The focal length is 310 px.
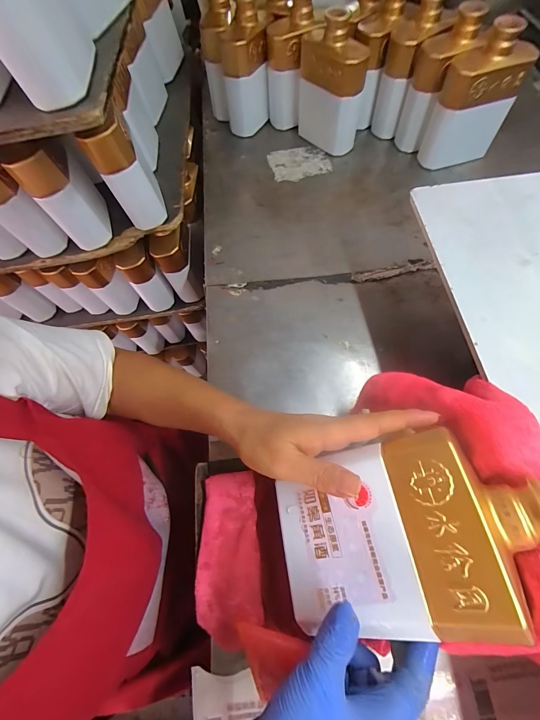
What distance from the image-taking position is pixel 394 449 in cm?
20.8

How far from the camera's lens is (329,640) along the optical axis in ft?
0.574

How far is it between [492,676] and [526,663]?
3.0cm

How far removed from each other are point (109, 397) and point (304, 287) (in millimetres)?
288

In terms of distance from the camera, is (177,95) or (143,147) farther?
(177,95)

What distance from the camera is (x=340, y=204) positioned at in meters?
0.500

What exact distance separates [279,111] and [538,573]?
706 mm

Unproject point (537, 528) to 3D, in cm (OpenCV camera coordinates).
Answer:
(14.6, 9.2, 16.8)

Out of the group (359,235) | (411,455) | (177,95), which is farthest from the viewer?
(177,95)

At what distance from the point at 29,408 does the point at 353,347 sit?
0.337 meters

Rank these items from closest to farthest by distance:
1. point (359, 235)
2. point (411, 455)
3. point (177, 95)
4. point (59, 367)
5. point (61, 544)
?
1. point (411, 455)
2. point (61, 544)
3. point (59, 367)
4. point (359, 235)
5. point (177, 95)

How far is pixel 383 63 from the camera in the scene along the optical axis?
46.6cm

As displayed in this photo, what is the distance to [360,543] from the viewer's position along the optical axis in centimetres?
20.0

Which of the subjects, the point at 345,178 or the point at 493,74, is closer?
the point at 493,74

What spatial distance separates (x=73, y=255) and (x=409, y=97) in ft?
1.877

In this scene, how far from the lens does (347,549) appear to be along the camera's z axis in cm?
20.4

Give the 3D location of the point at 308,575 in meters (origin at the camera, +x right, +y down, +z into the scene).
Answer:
(0.027, 0.149, 0.212)

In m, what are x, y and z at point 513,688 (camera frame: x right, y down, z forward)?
(0.198, 0.268, 0.250)

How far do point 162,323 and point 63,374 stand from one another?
1.529 feet

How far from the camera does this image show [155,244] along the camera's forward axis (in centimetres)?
52.2

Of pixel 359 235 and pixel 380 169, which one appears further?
pixel 380 169

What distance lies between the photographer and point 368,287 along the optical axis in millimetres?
431

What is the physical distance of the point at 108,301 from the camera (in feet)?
2.008
